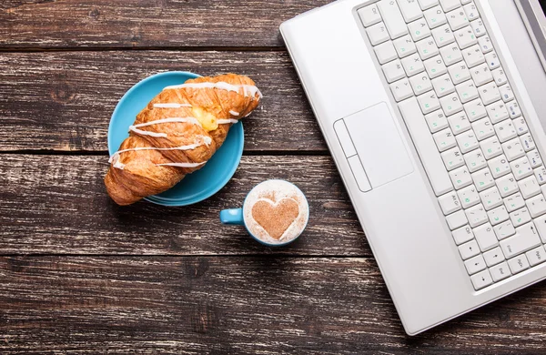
The camera is separated from the blue ceramic plate by 83 centimeters.
The camera is separated from the heart shape in foam by 79 centimeters.
The blue mug at (278, 216) and the blue ceramic plate at (196, 179) sit about 9 centimeters from each other.
The croissant at (177, 134) sits 77 centimeters from the camera.
